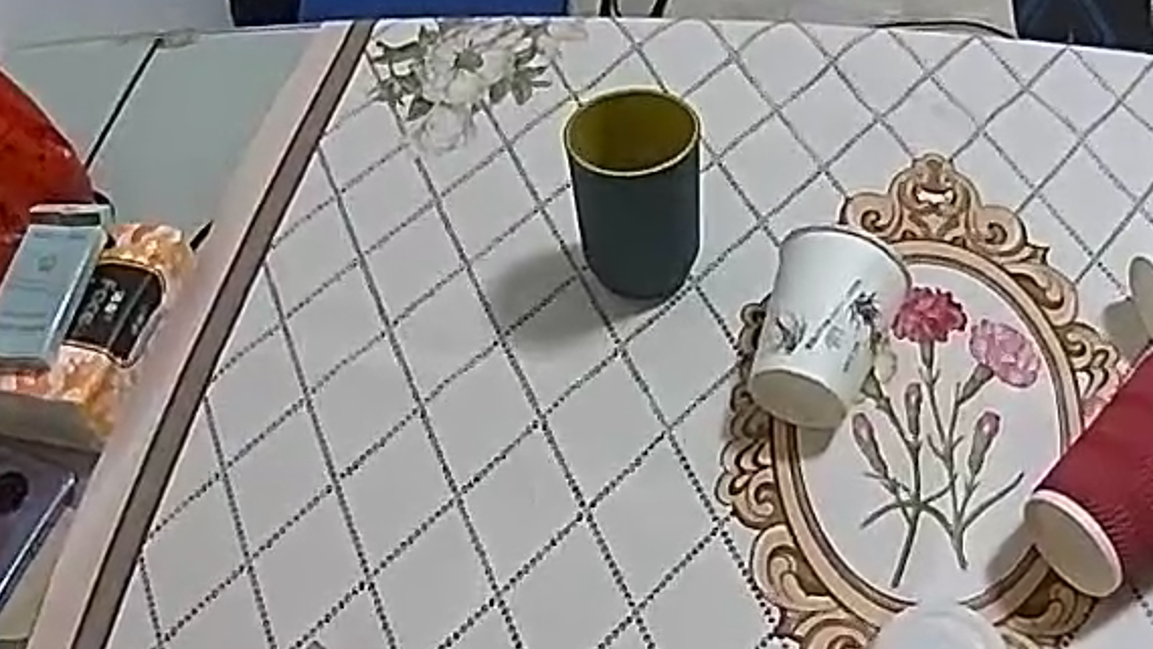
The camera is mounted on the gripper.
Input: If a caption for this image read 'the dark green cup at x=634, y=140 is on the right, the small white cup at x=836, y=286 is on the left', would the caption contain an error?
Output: yes
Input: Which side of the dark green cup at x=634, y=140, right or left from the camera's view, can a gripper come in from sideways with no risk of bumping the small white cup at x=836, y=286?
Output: left
